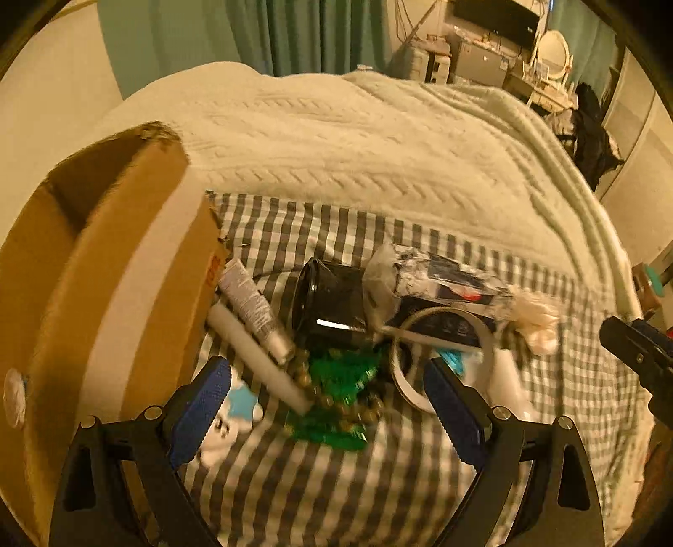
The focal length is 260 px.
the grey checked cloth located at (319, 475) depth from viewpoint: 14 centimetres.
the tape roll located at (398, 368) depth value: 19 centimetres.
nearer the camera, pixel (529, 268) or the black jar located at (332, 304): The black jar located at (332, 304).
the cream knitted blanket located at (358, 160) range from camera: 26 centimetres.
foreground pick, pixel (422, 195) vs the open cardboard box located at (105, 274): The open cardboard box located at (105, 274).
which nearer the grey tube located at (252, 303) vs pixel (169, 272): Pixel (169, 272).
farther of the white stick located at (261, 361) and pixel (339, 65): Pixel (339, 65).
